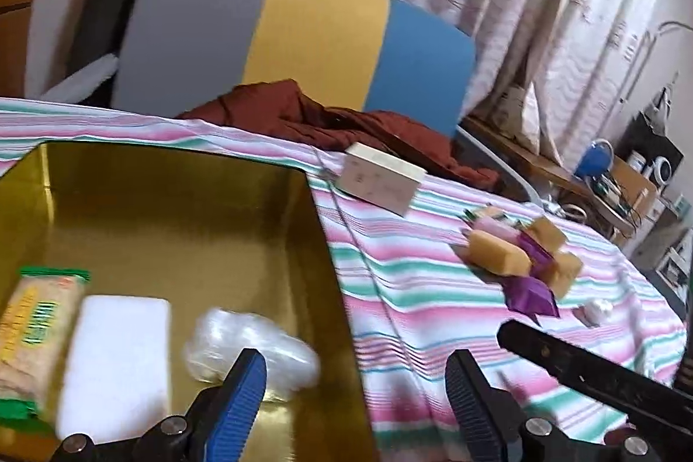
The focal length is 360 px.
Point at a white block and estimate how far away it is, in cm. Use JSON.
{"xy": [374, 175], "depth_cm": 41.8}
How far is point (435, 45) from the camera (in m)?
1.019
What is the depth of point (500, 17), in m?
1.064
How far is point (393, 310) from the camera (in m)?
0.303
